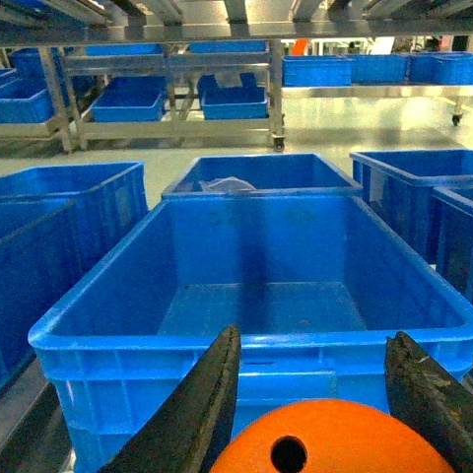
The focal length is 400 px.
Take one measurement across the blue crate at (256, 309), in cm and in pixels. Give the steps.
Real span ≈ 32.4 cm
Edges: (38, 355), (433, 272)
Span in pixels = √((433 - 38)² + (355 - 272)²) = 404 px
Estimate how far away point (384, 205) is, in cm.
87.7
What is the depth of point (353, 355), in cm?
26.8
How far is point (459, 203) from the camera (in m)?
0.60
